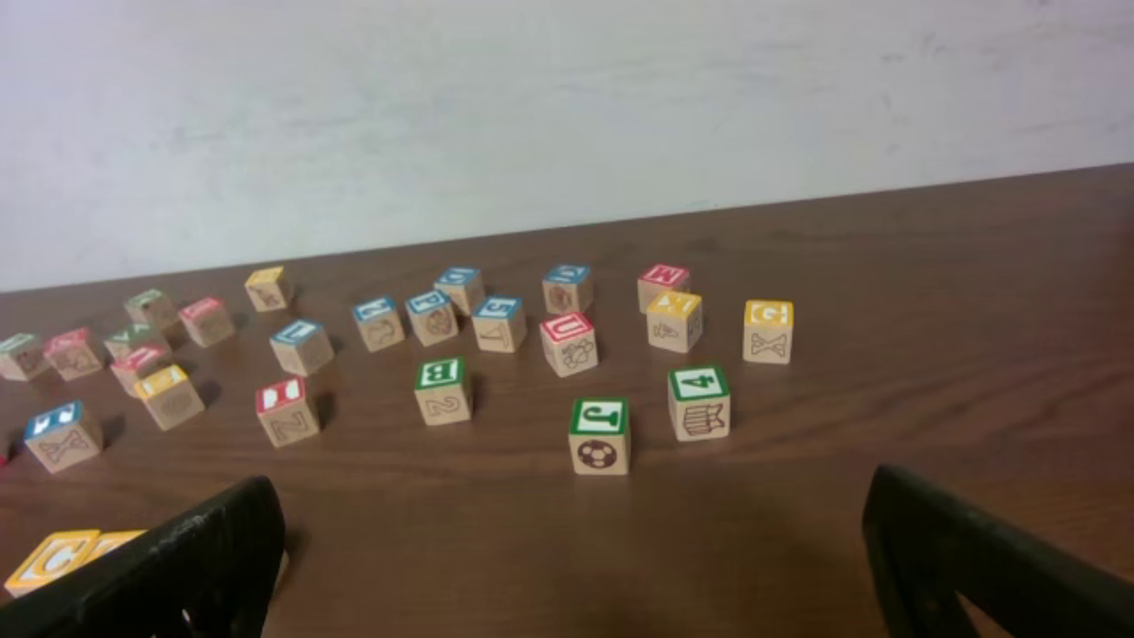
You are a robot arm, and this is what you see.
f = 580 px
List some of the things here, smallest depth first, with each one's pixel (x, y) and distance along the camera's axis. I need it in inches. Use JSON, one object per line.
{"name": "wooden alphabet block", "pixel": [599, 435], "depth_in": 12.1}
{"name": "wooden alphabet block", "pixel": [443, 394], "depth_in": 14.2}
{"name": "wooden alphabet block", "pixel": [286, 412], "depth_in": 14.3}
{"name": "wooden alphabet block", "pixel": [768, 337], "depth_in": 14.7}
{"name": "wooden alphabet block", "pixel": [64, 436], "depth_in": 14.8}
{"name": "wooden alphabet block", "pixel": [569, 342], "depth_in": 15.3}
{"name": "wooden alphabet block", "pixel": [674, 319], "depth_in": 15.5}
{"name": "wooden alphabet block", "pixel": [169, 396], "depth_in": 15.7}
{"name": "wooden alphabet block", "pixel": [500, 321], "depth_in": 16.5}
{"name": "wooden alphabet block", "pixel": [658, 279], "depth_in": 17.1}
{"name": "wooden alphabet block", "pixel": [147, 360], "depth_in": 17.2}
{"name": "wooden alphabet block", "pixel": [433, 321], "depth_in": 17.6}
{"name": "wooden alphabet block", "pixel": [567, 287], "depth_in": 17.7}
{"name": "wooden alphabet block", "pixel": [380, 325], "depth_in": 17.7}
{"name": "wooden alphabet block", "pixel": [463, 287], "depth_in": 18.6}
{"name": "wooden alphabet block", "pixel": [73, 355], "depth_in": 18.8}
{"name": "wooden alphabet block", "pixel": [208, 321], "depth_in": 19.5}
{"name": "wooden alphabet block", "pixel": [153, 307], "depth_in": 21.0}
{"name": "wooden alphabet block", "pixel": [268, 289], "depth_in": 21.0}

